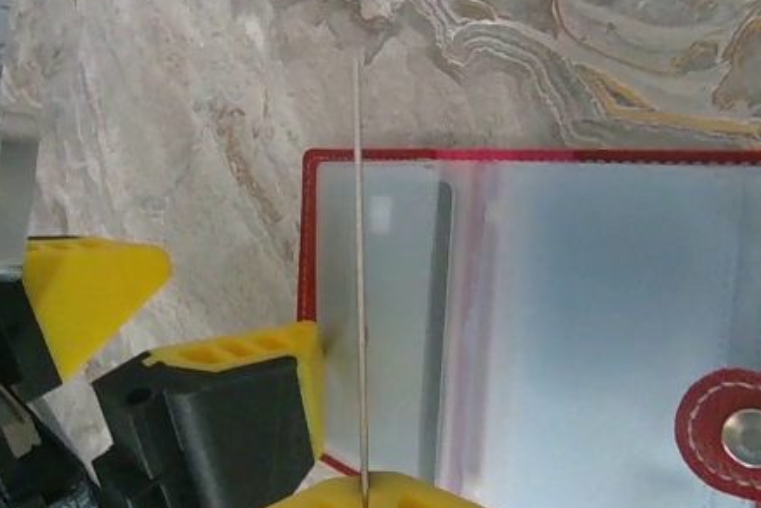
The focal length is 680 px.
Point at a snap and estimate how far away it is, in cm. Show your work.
Position in the image: (754, 437)
Opposite edges: (754, 409), (754, 467)
Size in pixels = 467 − 409 = 58 px
Actual size ≈ 1.1 cm
Distance from the camera = focal length × actual size ÷ size in pixels = 680 × 1.1 ÷ 58 = 12.9 cm
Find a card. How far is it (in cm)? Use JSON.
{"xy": [400, 305], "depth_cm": 20.6}
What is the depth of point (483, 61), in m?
0.19
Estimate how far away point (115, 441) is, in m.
0.17
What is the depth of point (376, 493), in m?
0.08
